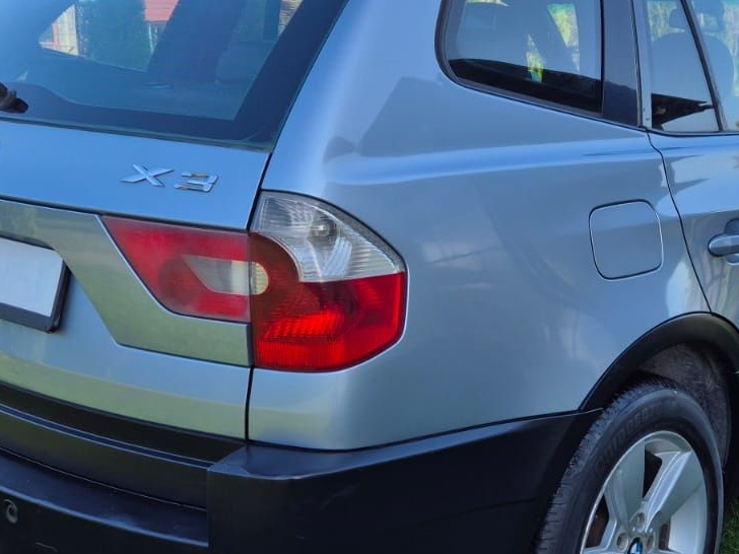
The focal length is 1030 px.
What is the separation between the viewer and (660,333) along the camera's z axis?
217cm

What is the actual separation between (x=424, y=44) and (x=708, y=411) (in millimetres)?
1228

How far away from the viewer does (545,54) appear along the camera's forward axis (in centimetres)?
218

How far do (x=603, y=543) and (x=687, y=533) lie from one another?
34cm

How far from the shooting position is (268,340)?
5.62 feet

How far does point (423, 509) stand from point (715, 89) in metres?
1.43

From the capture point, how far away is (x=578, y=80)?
7.29 feet

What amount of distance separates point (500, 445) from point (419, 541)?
0.23m

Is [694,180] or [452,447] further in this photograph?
[694,180]

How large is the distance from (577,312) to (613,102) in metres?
0.55

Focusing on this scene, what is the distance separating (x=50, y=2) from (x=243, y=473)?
1.28 metres

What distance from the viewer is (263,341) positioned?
5.63ft

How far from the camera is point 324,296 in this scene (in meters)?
1.70

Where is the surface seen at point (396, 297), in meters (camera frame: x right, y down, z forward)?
(0.05, 0.03, 1.74)

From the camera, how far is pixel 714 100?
101 inches

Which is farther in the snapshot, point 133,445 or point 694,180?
point 694,180

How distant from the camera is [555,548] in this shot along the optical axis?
2012 millimetres

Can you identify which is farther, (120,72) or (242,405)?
(120,72)

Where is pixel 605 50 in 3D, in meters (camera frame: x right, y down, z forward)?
(0.54, -0.52, 2.31)

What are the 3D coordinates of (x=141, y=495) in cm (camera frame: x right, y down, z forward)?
(-40, 39, 189)

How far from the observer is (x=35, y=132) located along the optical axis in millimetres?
2058
